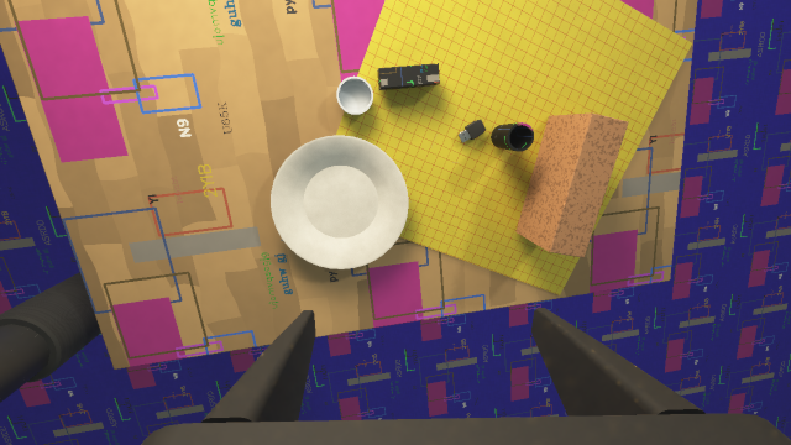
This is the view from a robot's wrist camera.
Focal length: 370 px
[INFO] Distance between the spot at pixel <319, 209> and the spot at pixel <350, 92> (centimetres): 14.3
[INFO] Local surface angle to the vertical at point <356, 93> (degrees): 90
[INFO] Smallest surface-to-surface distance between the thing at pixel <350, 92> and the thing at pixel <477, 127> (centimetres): 11.1
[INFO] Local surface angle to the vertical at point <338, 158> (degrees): 64
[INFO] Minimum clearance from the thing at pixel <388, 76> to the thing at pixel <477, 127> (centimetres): 6.1
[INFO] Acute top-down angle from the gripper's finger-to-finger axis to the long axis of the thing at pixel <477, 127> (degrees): 31
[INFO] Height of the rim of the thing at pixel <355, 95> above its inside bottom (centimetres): 1.4
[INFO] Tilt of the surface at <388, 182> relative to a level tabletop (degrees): 27
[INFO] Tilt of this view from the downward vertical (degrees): 16
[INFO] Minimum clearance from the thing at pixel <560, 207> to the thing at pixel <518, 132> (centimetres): 3.7
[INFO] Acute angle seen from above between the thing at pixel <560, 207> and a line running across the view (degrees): 78
